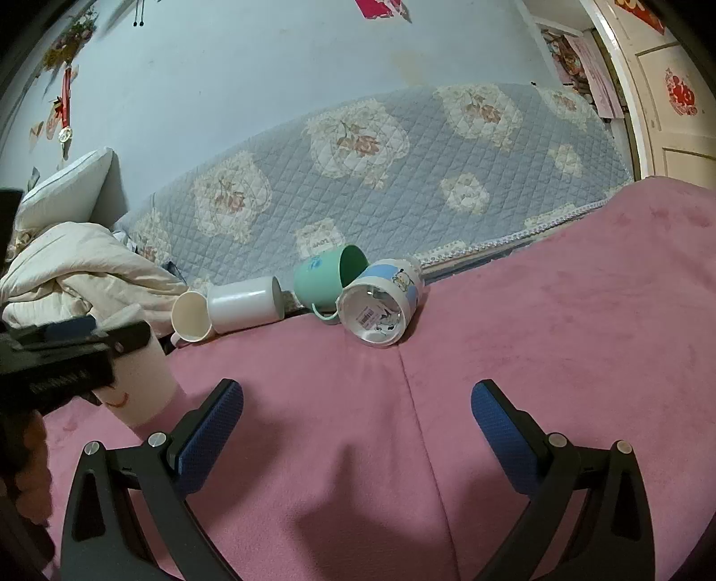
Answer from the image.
farther object (point [404, 502] | point [407, 394]): point [407, 394]
farther object (point [530, 358] | point [236, 114]): point [236, 114]
farther object (point [270, 156] | point [365, 280]): point [270, 156]
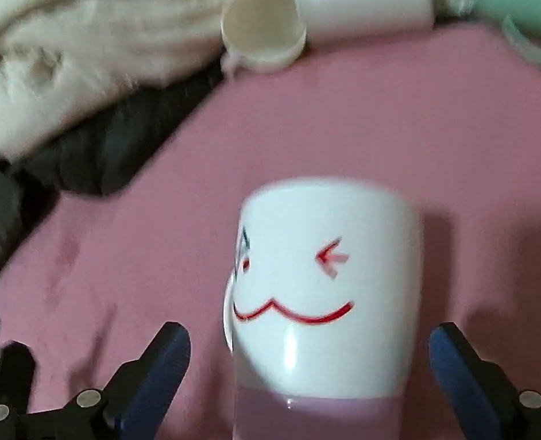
farther object (point [253, 357] | point [26, 208]): point [26, 208]
farther object (point [491, 78] | point [294, 50]): point [294, 50]
farther object (point [401, 364] | point [55, 339]): point [55, 339]
